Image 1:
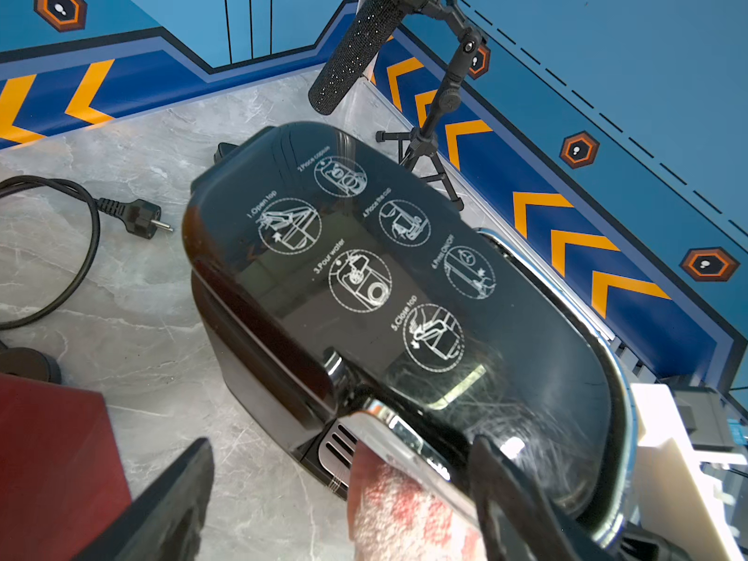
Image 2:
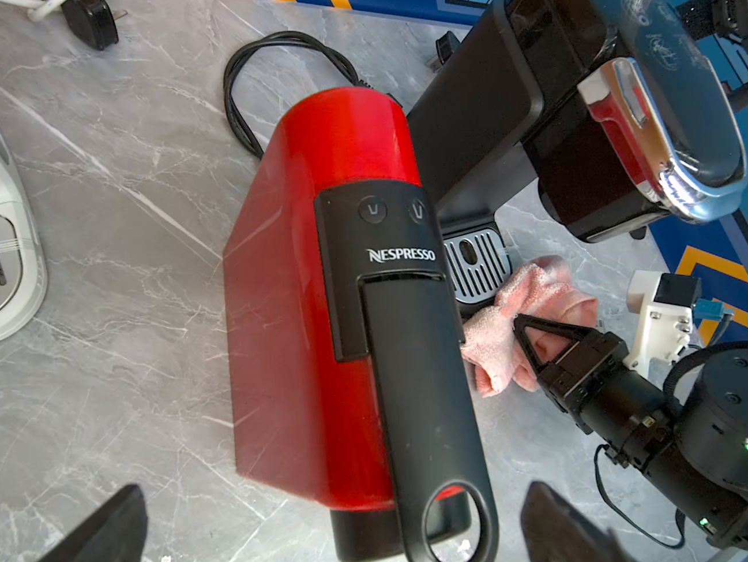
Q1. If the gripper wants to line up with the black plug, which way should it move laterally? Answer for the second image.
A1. Left

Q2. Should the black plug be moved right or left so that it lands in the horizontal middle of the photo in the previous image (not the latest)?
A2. Right

